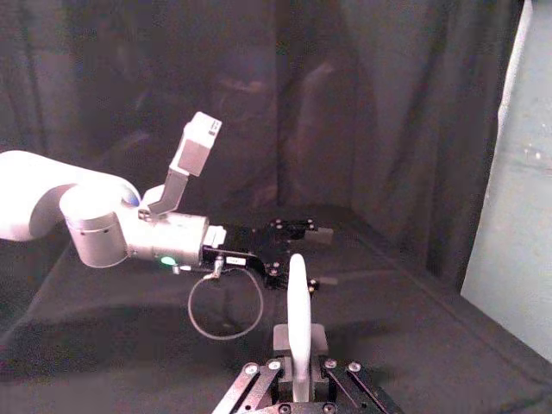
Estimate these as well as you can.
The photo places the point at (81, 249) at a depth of 376 mm.
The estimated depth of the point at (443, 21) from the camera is 710 mm.
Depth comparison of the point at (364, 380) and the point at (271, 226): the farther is the point at (271, 226).
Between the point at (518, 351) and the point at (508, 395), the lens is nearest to the point at (508, 395).
